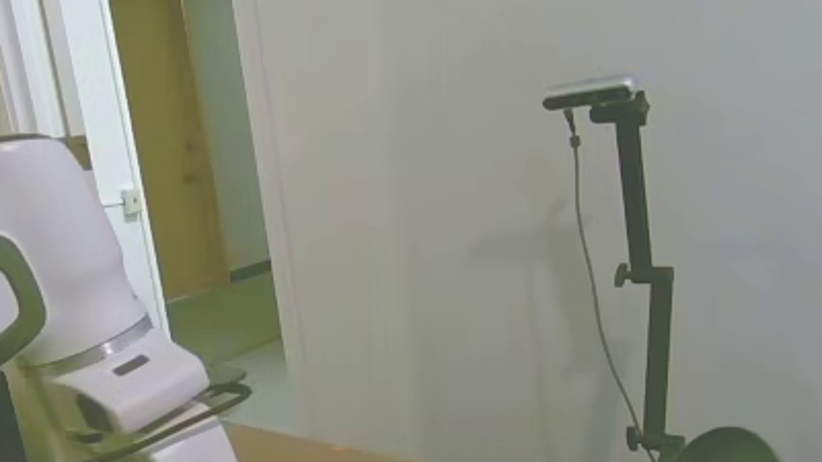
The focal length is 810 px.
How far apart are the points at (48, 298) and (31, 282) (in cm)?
1.5
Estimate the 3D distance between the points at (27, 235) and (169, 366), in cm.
10.7
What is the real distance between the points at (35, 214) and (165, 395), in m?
0.124
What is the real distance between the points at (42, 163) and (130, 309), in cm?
9.8
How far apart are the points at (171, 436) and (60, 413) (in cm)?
8.0
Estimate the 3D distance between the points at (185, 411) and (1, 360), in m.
0.104
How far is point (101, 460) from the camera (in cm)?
54.4
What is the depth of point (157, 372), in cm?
46.3
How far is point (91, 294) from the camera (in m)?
0.473
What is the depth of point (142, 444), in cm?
45.0
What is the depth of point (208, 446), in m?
0.461
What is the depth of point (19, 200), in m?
0.446
